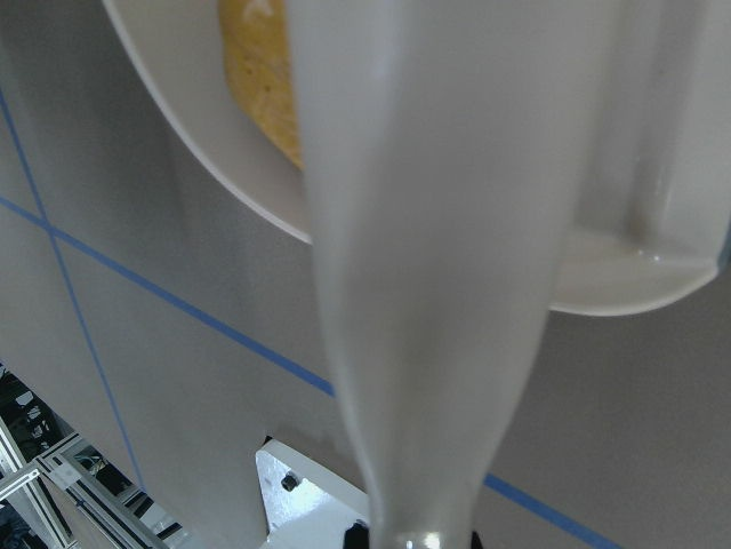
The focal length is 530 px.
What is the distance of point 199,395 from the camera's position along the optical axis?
435 millimetres

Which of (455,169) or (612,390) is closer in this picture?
(455,169)

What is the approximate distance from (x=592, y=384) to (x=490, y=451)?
0.058m

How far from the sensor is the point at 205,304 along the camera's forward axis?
35.9 centimetres

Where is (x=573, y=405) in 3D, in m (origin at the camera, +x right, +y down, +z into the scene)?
(0.082, 0.053, 0.210)

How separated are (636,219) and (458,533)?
10.5 cm

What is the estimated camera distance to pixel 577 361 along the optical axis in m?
0.200

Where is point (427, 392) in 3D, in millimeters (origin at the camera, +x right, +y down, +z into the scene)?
(19, 37, 162)

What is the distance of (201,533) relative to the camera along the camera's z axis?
0.625 meters

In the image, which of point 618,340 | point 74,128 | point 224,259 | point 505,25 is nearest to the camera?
point 505,25

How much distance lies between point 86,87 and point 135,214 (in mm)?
84

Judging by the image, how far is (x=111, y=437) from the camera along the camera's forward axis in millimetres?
671

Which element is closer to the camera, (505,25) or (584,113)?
(505,25)

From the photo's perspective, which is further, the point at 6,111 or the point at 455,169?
the point at 6,111

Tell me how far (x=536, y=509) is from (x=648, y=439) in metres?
0.078

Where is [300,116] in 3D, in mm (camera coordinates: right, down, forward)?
(-19, -45, 153)

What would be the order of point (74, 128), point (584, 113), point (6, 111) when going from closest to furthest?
point (584, 113), point (74, 128), point (6, 111)

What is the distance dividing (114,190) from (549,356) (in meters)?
0.302

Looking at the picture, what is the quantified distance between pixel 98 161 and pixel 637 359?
341 mm

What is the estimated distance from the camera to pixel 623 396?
0.195m

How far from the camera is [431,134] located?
0.136 meters

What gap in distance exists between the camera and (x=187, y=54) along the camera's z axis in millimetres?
166

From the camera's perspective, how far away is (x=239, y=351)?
360 mm
